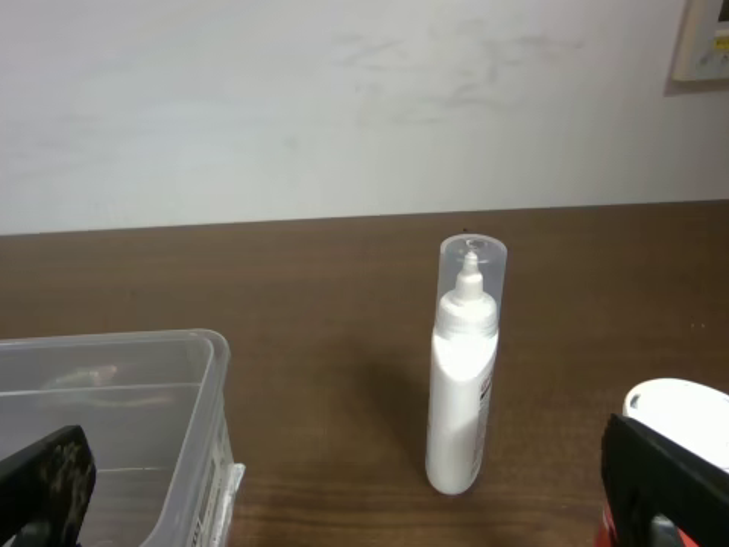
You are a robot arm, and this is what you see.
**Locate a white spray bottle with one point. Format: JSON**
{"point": [467, 377]}

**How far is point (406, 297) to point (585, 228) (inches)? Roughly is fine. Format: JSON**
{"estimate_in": 10}

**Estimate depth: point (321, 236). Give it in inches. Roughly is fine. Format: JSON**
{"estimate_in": 23}

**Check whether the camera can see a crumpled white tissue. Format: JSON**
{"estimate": false}

